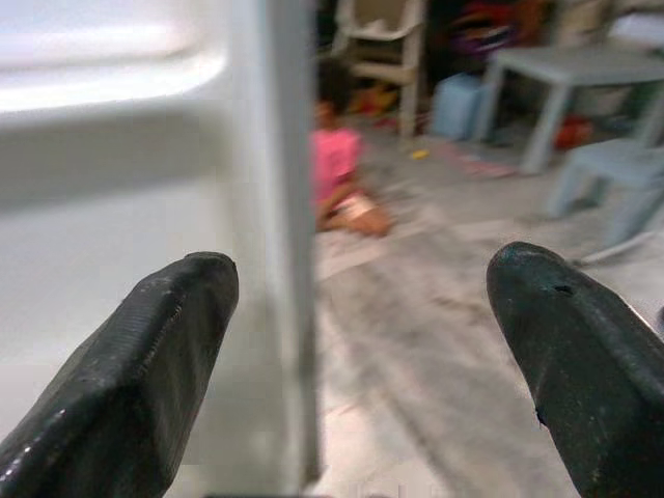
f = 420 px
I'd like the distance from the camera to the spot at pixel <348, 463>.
86.1 centimeters
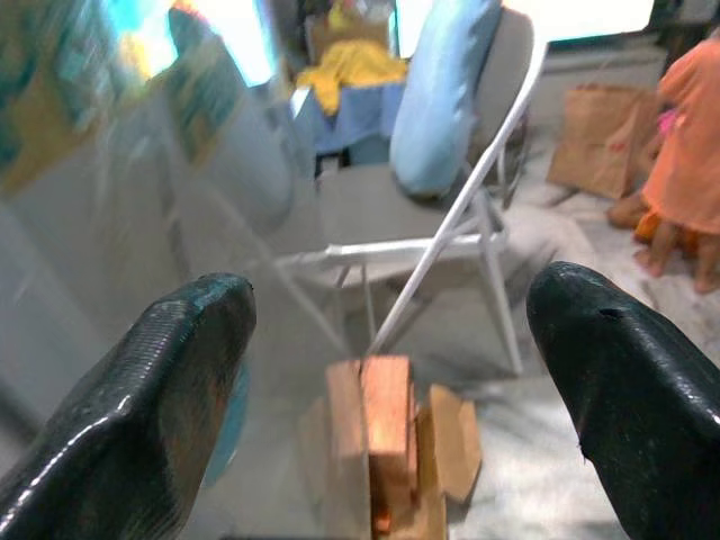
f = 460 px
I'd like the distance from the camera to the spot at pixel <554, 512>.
82.3 centimeters
